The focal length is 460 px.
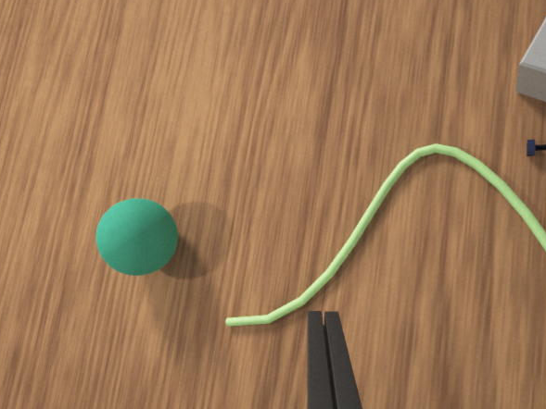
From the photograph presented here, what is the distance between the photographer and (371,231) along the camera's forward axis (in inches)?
11.69

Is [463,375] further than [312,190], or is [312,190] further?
[312,190]

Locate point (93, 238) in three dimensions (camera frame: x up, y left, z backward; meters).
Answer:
(-0.029, 0.153, -0.398)

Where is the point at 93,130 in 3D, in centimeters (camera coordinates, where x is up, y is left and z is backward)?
(6.7, 16.3, -42.7)

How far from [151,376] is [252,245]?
0.408ft

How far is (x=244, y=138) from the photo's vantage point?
0.35 metres

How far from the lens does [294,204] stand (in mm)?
325

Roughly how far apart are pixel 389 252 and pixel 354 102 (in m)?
0.11

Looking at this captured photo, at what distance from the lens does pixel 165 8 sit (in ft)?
1.39

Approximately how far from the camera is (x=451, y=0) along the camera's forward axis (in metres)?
0.31

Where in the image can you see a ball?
(136, 237)

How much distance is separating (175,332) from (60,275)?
0.432 feet

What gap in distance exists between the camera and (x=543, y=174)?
26.2 centimetres

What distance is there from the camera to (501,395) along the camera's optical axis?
245 mm

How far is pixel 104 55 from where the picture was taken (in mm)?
443

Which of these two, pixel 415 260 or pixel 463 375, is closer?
pixel 463 375

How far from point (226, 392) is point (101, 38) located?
0.34m

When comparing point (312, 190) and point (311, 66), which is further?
point (311, 66)
